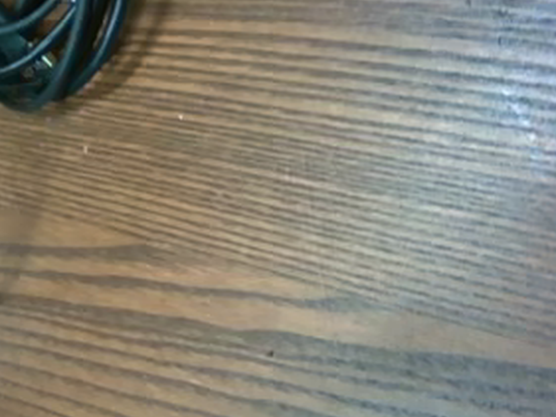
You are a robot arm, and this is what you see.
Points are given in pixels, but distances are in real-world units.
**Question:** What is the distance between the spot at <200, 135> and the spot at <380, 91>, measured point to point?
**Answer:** Approx. 59mm.

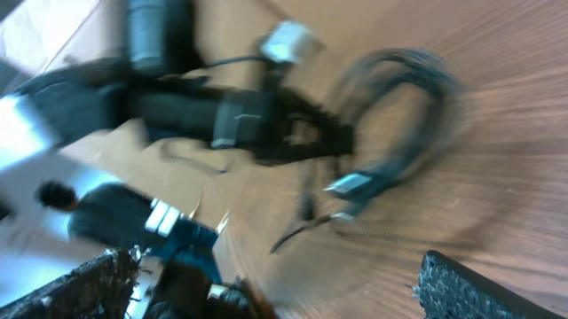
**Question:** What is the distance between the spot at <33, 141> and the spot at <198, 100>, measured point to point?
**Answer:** Approx. 149mm.

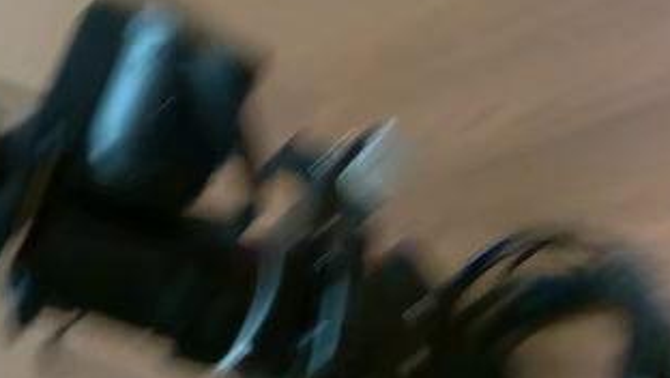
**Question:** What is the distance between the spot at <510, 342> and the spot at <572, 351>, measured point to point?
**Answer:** Approx. 28mm.

